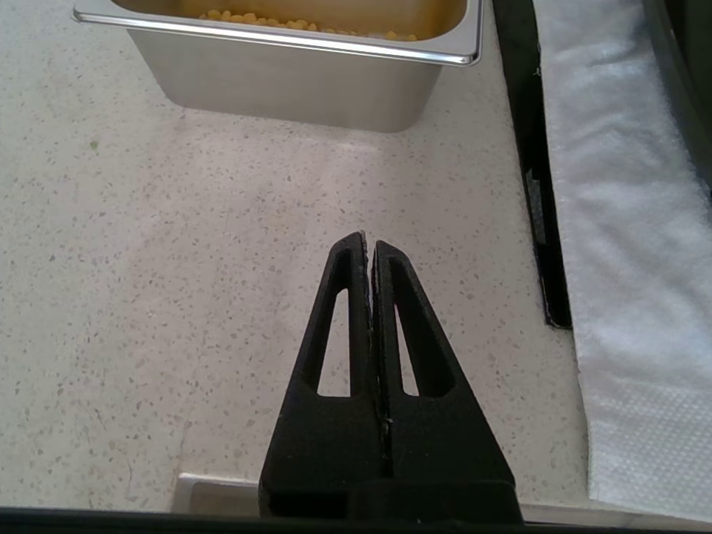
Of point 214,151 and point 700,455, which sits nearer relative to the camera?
point 700,455

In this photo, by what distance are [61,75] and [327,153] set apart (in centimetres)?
22.2

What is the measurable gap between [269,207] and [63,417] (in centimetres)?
17.0

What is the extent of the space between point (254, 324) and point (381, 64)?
16.8 cm

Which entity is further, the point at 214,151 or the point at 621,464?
the point at 214,151

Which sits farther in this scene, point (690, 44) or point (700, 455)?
point (690, 44)

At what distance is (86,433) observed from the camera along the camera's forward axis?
24.1cm

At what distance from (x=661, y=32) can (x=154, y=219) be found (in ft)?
1.179

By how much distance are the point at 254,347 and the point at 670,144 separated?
12.28 inches

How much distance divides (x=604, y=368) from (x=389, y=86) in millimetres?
205

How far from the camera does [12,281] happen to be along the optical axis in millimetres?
274

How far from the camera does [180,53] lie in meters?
0.290

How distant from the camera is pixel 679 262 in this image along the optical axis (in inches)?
12.04

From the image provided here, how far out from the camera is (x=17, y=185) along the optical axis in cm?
30.7

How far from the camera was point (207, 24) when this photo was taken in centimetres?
26.6

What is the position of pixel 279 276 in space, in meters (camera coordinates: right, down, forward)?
(-0.047, 0.006, 0.287)

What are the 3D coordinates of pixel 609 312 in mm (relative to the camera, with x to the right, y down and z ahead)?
(145, 26, 287)

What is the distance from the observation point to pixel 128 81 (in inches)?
13.99

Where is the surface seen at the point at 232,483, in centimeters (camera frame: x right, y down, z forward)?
(-6.2, 10.9, 23.5)

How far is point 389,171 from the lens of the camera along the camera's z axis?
1.084ft

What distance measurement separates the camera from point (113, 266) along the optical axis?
0.283 metres
